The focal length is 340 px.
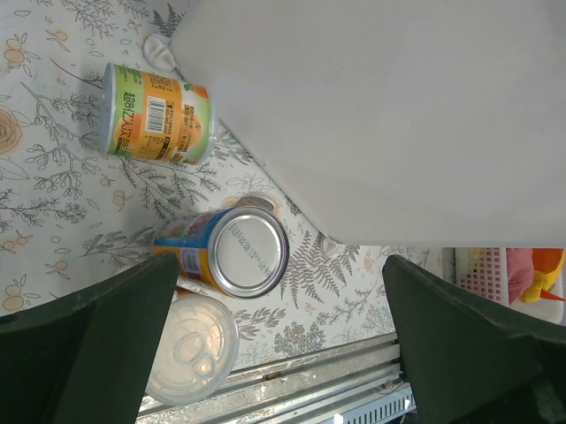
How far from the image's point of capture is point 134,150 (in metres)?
0.284

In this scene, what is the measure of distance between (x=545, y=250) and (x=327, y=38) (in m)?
0.591

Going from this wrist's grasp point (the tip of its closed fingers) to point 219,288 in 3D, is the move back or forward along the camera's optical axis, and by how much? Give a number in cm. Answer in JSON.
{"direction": "forward", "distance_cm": 7.4}

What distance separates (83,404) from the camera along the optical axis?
0.275ft

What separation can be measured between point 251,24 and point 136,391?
0.249 meters

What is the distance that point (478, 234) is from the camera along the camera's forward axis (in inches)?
11.46

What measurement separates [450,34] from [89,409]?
9.03 inches

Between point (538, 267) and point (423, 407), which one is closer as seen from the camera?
point (423, 407)

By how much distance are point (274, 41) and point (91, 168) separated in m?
0.196

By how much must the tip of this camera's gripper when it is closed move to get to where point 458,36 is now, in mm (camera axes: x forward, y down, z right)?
(37, -117, 99)

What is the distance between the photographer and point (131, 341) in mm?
108

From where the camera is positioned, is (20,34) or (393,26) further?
(20,34)

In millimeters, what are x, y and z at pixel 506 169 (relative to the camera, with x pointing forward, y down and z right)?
(232, -32, 151)

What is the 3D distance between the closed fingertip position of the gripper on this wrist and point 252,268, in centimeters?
9.2

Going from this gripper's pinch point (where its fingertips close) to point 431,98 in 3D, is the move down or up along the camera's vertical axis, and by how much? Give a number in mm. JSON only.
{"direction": "up", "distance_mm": 96}

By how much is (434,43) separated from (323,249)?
0.989 ft

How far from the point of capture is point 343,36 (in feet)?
0.733

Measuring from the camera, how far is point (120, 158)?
0.323 m

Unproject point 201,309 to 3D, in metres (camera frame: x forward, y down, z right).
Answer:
(0.214, 0.058, -0.052)

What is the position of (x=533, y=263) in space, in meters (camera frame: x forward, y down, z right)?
(0.597, 0.083, 0.438)

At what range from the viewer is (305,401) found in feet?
1.416

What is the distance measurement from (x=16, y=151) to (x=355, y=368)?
0.468 meters

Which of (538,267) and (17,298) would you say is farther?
(538,267)

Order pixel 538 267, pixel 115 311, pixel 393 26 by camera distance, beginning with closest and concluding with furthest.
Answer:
pixel 115 311
pixel 393 26
pixel 538 267

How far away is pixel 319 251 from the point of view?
46.0 centimetres

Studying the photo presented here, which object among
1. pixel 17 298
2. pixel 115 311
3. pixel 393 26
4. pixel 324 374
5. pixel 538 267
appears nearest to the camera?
pixel 115 311

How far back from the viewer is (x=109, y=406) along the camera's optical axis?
0.095m
